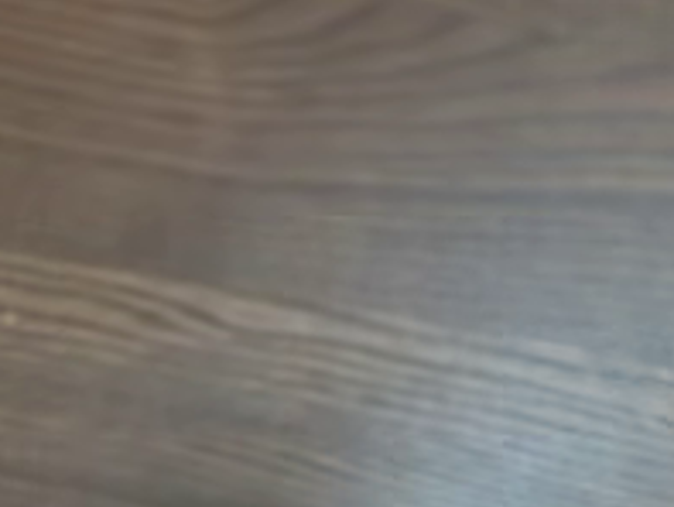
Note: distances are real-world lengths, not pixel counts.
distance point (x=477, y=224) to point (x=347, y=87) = 7cm.
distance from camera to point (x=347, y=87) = 43cm.
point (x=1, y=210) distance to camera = 41cm.
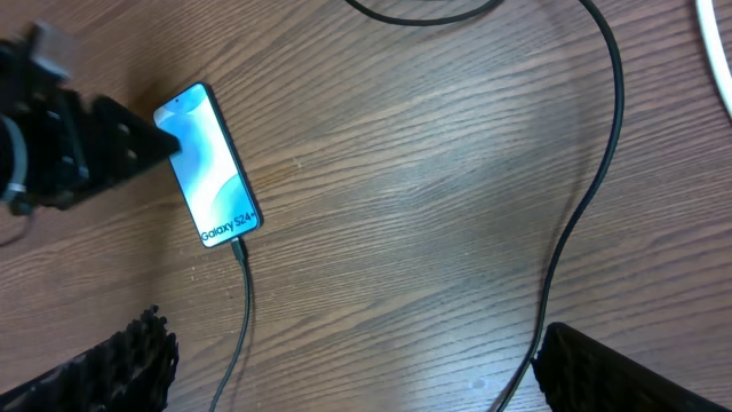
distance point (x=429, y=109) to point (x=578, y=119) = 12cm.
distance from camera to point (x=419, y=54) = 32cm.
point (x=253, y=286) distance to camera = 38cm.
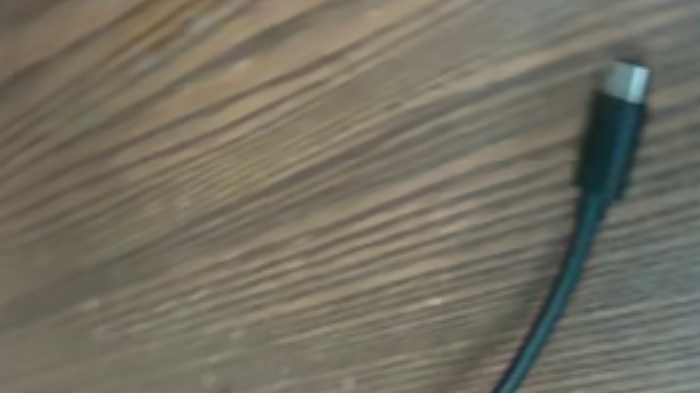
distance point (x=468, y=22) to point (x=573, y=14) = 2cm.
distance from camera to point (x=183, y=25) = 23cm.
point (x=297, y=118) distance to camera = 22cm.
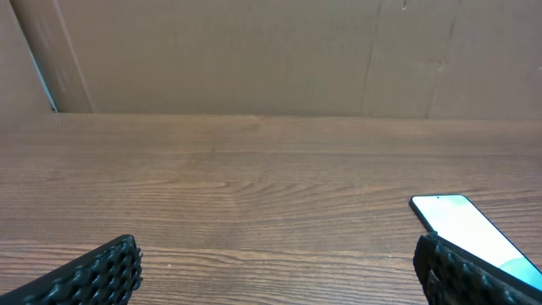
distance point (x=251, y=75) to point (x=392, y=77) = 30cm.
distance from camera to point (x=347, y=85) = 59cm.
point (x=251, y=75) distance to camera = 59cm.
